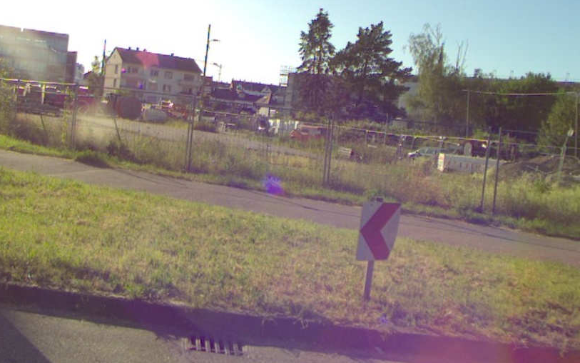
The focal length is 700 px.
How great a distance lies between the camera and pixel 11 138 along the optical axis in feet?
69.5

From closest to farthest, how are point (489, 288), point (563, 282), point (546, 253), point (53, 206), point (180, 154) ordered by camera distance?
point (489, 288)
point (563, 282)
point (53, 206)
point (546, 253)
point (180, 154)

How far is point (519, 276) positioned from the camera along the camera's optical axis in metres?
9.13

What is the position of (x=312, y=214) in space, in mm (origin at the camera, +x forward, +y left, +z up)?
(13882, -397, -595)

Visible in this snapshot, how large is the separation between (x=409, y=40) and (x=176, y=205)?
65.9m

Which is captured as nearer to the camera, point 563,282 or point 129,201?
point 563,282

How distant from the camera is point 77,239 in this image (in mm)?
7189

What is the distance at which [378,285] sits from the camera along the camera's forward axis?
708cm

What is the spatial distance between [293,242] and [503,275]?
2.51 meters

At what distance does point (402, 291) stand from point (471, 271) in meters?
2.07

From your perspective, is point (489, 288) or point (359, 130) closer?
point (489, 288)

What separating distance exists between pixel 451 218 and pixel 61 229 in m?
9.49

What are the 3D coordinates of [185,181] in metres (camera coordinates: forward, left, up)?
(16.55, 2.49, 0.00)

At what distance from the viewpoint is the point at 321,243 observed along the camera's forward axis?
31.6 feet

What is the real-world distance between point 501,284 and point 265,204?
6512mm

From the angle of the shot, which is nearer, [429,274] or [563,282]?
[429,274]

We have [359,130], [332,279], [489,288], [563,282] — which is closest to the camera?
[332,279]

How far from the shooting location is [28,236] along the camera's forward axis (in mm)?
6886

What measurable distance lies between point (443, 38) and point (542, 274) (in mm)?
69746

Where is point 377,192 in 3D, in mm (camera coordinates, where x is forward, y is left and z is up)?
(15887, -1820, -213)

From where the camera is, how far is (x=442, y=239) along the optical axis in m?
12.9

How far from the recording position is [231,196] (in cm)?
1490

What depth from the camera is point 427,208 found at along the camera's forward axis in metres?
16.4
